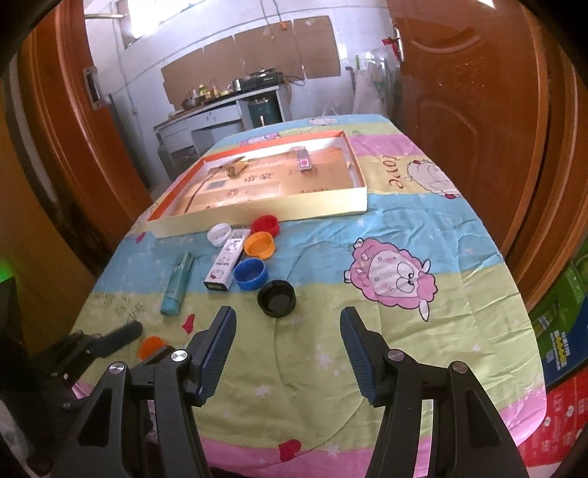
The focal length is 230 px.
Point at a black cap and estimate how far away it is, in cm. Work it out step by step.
Position in the image: (276, 297)
Edge pixels: (257, 303), (295, 295)
Size in the image = √((295 - 257)² + (303 - 295)²) = 39 px
Real size ≈ 3.1 cm
Distance = focal length × real size / size in the image = 230 × 3.1 / 39 = 18.3 cm
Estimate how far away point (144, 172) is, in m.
2.422
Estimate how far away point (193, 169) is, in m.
0.404
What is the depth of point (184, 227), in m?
0.280
